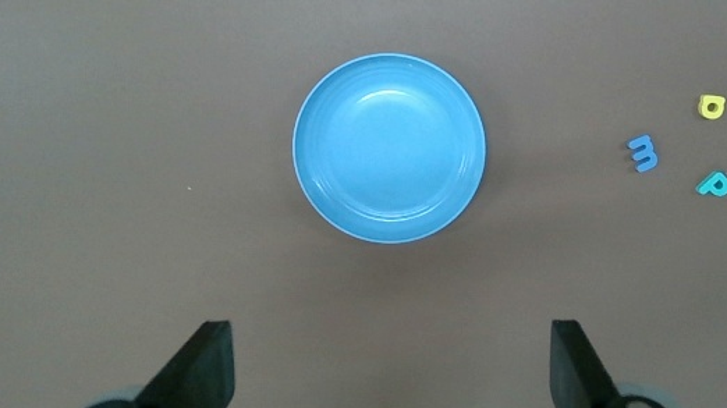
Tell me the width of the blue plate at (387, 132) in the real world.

19.6 cm

